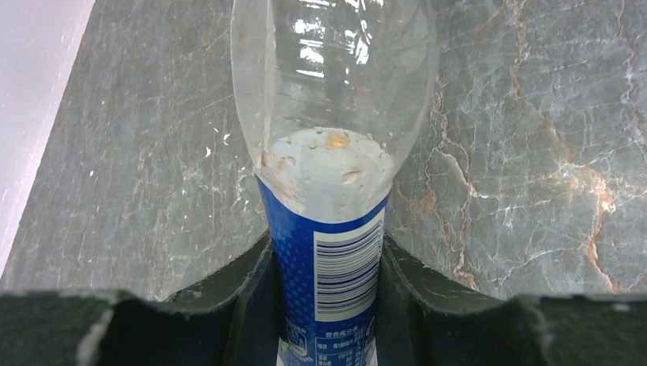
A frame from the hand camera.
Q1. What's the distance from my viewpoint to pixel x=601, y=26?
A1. 19.2 cm

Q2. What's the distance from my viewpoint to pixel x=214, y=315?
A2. 5.6 cm

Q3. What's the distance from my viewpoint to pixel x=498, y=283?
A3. 18.7 cm

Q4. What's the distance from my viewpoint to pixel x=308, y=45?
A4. 8.3 cm

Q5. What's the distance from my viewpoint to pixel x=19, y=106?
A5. 50.9 cm

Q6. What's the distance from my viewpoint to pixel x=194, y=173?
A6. 33.4 cm

